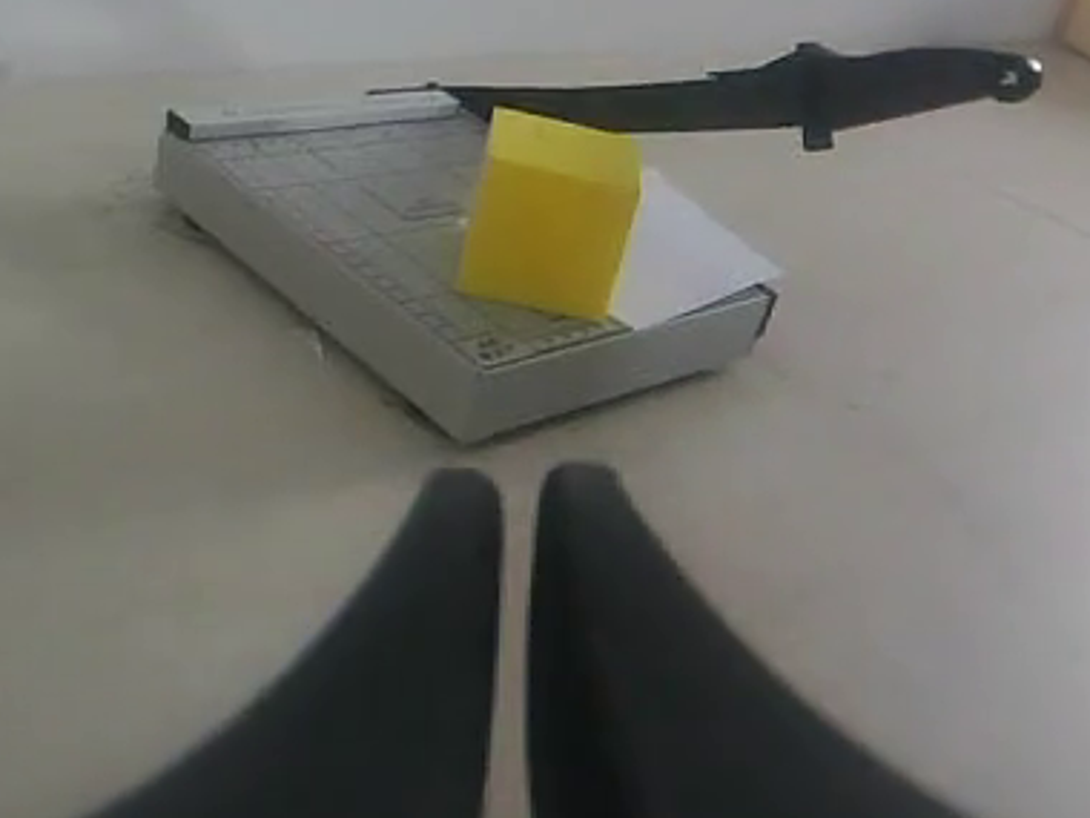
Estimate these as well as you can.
In the photo, the white paper located at [698, 245] appears, relative to the small grey gridded trimmer, more to the right.
In order to be centred horizontally, the black cutter blade would have to be shifted to the left.
If the yellow cube located at [546, 213] were picked up and set down at the black cutter blade, it would have traveled across the image to the right.
Toward the black cutter blade, the white paper located at [698, 245] must move in the image in this vertical direction: up.
